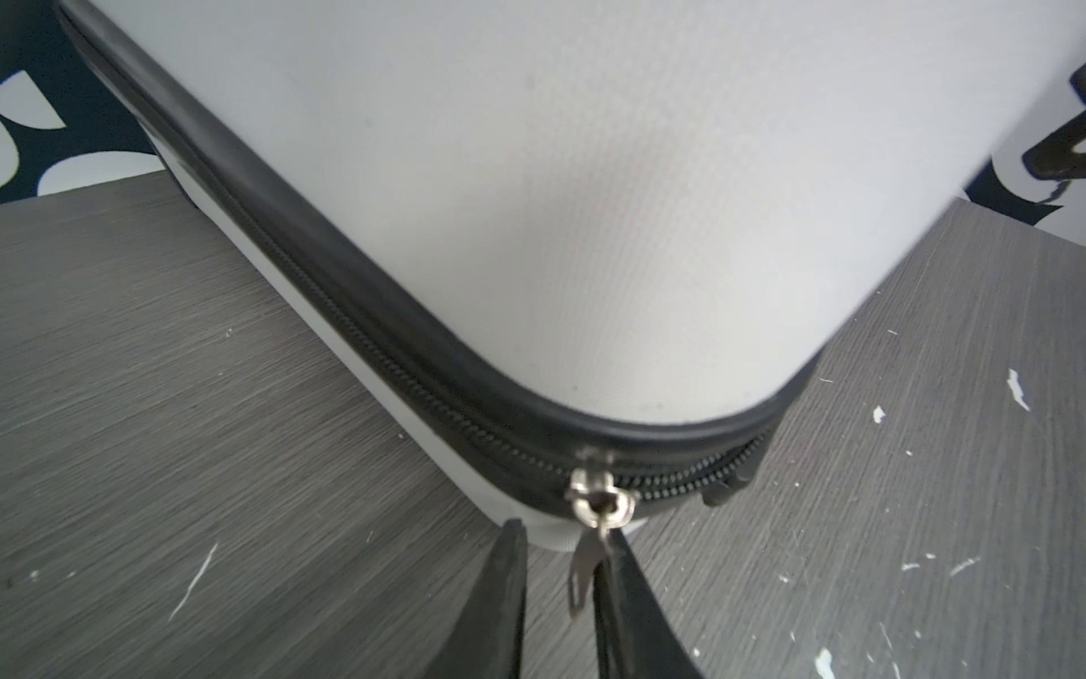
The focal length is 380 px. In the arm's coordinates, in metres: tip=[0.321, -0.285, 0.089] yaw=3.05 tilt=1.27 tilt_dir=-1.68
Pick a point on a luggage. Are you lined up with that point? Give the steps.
Luggage: pixel (574, 213)
Spot straight below the gripper: (535, 618)
Gap right in the picture ~ -0.003 m
Gap up in the picture ~ 0.014 m
Picture right, in the arm's axes = (cos(yaw), sin(yaw)) = (cos(3.05), sin(3.05)) = (-0.996, 0.091)
Picture up, in the arm's axes = (-sin(yaw), cos(yaw)) = (-0.091, -0.996)
Move = gap right * picture right + gap up * picture up = -0.003 * (-0.996, 0.091) + 0.014 * (-0.091, -0.996) = (0.002, -0.014) m
Target = tip + move = (0.321, -0.285) + (0.002, -0.014) = (0.323, -0.299) m
Length of the move = sqrt(0.002**2 + (-0.014)**2) = 0.014 m
Lined up (within 0.02 m)? 0.014 < 0.02, so yes
